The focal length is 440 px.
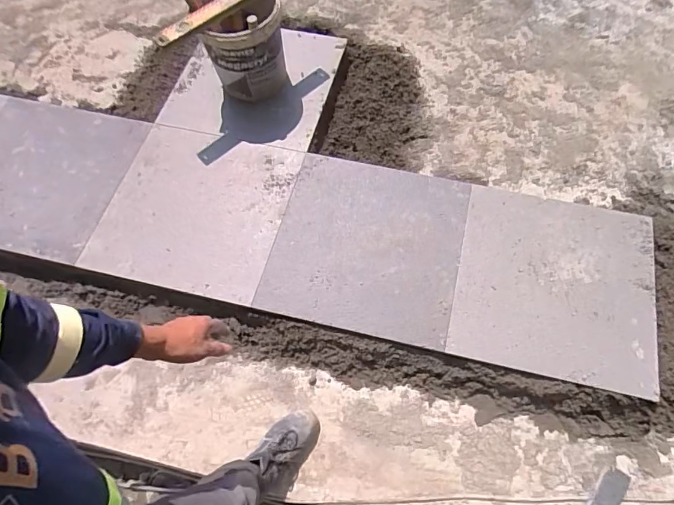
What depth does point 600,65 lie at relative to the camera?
1.959 meters

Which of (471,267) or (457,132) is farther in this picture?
(457,132)

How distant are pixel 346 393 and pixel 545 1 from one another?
214.4 cm

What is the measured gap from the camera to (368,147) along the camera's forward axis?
67.40 inches

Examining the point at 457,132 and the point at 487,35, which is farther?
the point at 487,35

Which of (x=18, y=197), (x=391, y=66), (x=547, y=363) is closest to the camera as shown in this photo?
(x=547, y=363)

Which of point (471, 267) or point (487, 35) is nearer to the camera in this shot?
point (471, 267)

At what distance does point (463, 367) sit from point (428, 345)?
12.6 cm

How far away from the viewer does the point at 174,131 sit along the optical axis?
1.773 meters

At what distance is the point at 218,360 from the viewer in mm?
1453

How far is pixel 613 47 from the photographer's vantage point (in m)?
2.004

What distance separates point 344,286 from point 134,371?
2.330 ft

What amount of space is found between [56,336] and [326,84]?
1538mm

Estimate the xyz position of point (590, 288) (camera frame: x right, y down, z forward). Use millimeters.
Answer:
(811, 116, 1362)

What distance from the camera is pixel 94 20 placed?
2336 mm

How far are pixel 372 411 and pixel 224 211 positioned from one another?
0.841 metres

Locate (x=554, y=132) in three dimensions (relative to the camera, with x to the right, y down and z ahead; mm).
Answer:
(904, -497, 1778)

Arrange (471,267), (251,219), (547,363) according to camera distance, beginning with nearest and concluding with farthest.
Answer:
(547,363), (471,267), (251,219)

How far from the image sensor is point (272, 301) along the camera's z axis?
1398mm

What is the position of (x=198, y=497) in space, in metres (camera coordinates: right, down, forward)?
(-0.213, 0.379, 0.697)

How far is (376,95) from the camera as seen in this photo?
181.7 cm

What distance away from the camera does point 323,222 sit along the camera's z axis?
1.514 metres

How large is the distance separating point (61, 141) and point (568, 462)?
7.004 feet
